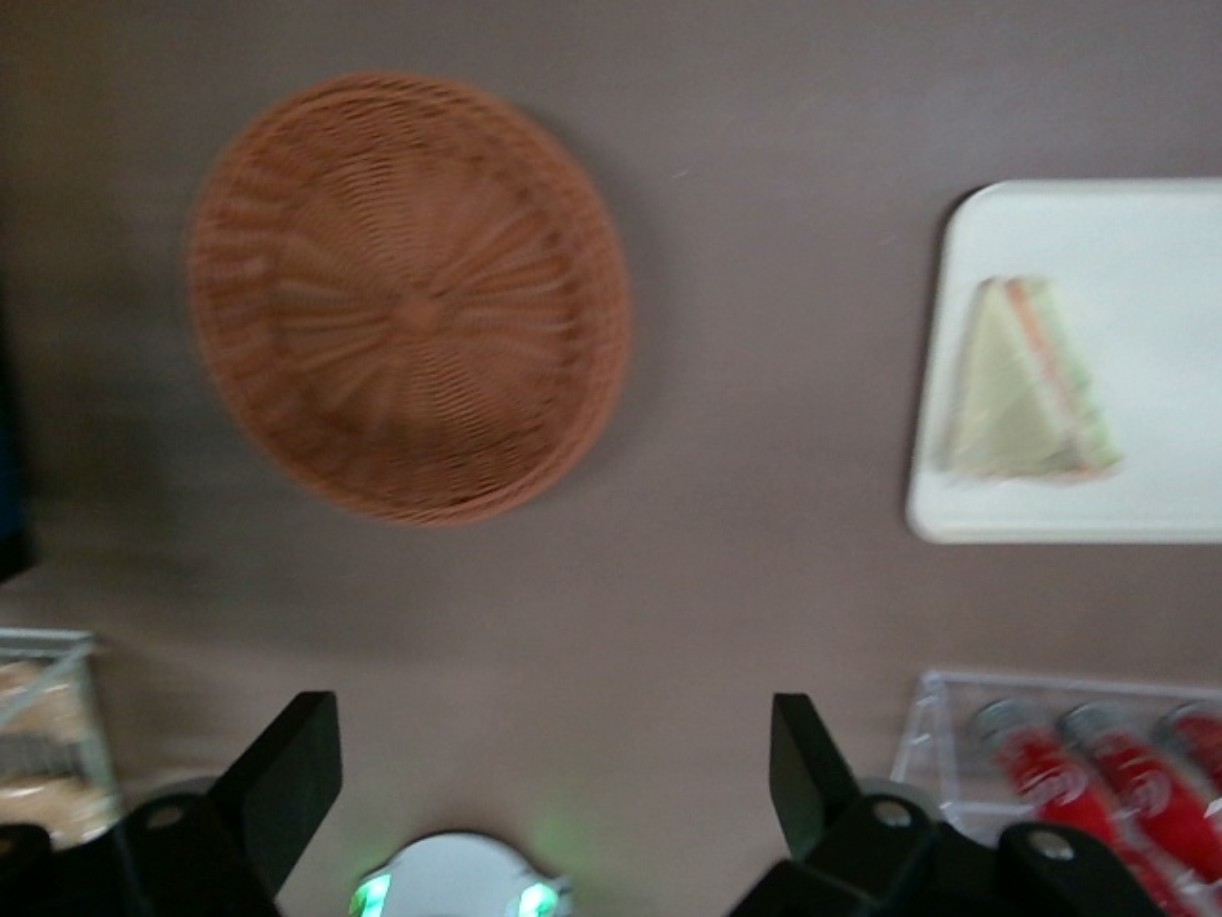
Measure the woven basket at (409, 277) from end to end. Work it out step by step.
Physical size: about 28.9 cm
Edge pixels: (409, 75), (409, 520)
Apparent size = 520 - 75 = 445 px
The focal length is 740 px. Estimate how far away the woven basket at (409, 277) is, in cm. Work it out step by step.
Depth = focal length * physical size / apparent size = 740 * 28.9 / 445 = 48.1 cm
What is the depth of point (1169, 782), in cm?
56.9
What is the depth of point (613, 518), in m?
0.591
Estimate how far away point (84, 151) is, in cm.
50.2
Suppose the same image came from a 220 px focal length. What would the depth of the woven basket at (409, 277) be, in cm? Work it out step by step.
Depth = focal length * physical size / apparent size = 220 * 28.9 / 445 = 14.3 cm
